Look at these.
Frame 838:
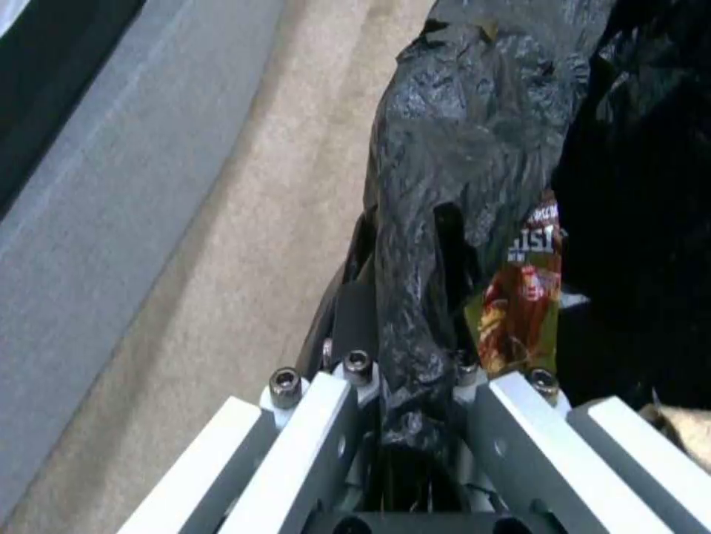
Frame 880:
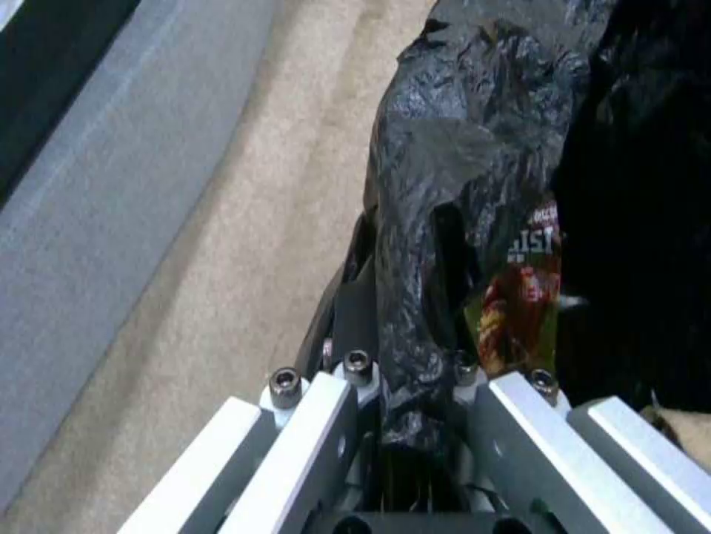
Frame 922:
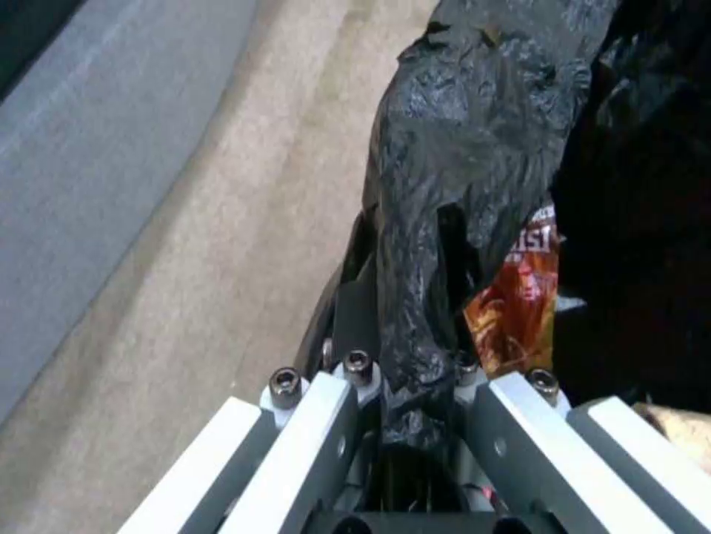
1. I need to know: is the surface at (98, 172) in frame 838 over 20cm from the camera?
Yep.
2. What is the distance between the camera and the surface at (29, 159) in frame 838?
About 27.4cm.
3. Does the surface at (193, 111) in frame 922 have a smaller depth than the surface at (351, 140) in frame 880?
Yep.
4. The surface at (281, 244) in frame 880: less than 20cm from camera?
Nope.
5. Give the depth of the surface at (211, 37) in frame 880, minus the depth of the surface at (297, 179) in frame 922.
-6.7cm.
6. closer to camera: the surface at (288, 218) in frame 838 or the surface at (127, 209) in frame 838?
The surface at (127, 209) in frame 838.
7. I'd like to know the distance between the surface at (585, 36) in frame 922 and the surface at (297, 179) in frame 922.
About 42.3cm.
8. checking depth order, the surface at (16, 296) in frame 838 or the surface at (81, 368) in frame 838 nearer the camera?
The surface at (16, 296) in frame 838.
